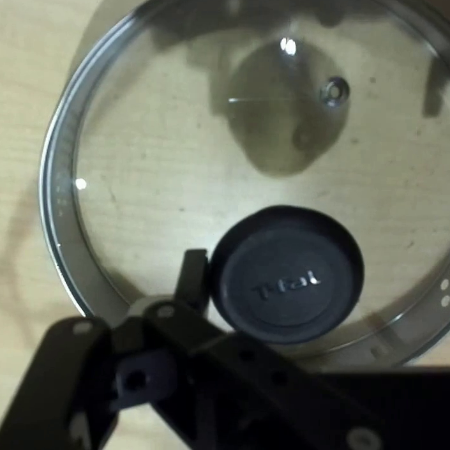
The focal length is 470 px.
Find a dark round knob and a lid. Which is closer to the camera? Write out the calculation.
Dark round knob: at (286, 257), depth: about 15.0 cm
Lid: at (258, 99), depth: about 21.3 cm
Comparison: 15.0 < 21.3
Closer to the camera: dark round knob
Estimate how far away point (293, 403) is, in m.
0.08
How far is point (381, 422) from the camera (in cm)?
7.3
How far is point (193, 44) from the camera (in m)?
0.20
